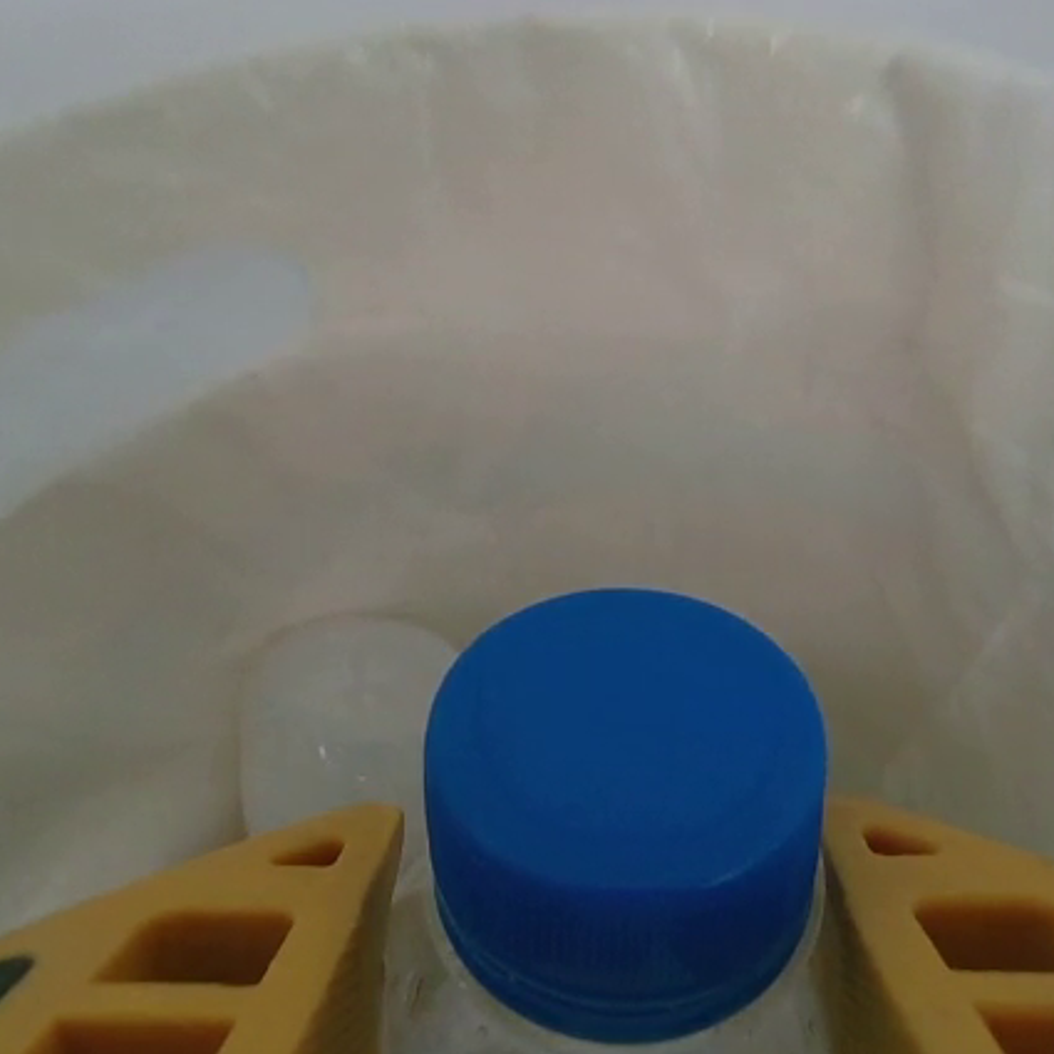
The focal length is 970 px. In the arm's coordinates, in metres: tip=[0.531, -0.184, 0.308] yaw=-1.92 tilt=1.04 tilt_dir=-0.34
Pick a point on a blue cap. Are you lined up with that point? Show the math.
Blue cap: pixel (626, 792)
Spot straight below the gripper: (603, 840)
Error right in the picture ≈ 0.002 m
Error up in the picture ≈ -0.003 m
Picture right, in the arm's axes = (cos(yaw), sin(yaw)) = (cos(-1.92), sin(-1.92)) = (-0.342, -0.940)
Picture up, in the arm's axes = (-sin(yaw), cos(yaw)) = (0.940, -0.342)
Move = error right × picture right + error up × picture up = 0.002 × (-0.342, -0.940) + (-0.003) × (0.940, -0.342) = (-0.004, -0.001) m
Target = tip + move = (0.531, -0.184) + (-0.004, -0.001) = (0.527, -0.185) m
Distance to move = √((-0.004)² + (-0.001)²) = 0.004 m
Lined up (within 0.02 m)? 0.004 < 0.02, so yes
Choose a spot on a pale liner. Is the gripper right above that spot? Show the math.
Pale liner: pixel (928, 395)
Spot straight below the gripper: (603, 840)
Error right in the picture ≈ 0.055 m
Error up in the picture ≈ 0.080 m
Picture right, in the arm's axes = (cos(yaw), sin(yaw)) = (cos(-1.92), sin(-1.92)) = (-0.342, -0.940)
Picture up, in the arm's axes = (-sin(yaw), cos(yaw)) = (0.940, -0.342)
Move = error right × picture right + error up × picture up = 0.055 × (-0.342, -0.940) + 0.080 × (0.940, -0.342) = (0.056, -0.079) m
Target = tip + move = (0.531, -0.184) + (0.056, -0.079) = (0.587, -0.263) m
Distance to move = √(0.056² + (-0.079)²) = 0.097 m
Lined up (within 0.02 m)? 0.097 ≥ 0.02, so no
